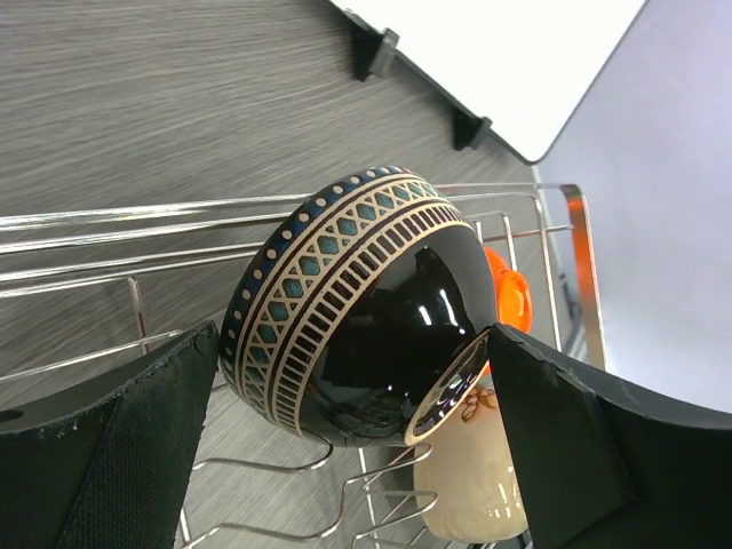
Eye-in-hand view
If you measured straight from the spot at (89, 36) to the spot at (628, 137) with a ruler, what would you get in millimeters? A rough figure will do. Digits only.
605
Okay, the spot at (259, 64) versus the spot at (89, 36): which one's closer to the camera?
spot at (89, 36)
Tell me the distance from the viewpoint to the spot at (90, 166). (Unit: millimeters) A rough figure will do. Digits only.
196
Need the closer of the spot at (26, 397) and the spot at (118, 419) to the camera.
spot at (118, 419)
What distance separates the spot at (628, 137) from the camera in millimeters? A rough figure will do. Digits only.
580
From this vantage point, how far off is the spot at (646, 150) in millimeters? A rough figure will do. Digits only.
575
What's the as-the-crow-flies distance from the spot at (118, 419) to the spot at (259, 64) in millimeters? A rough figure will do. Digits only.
240
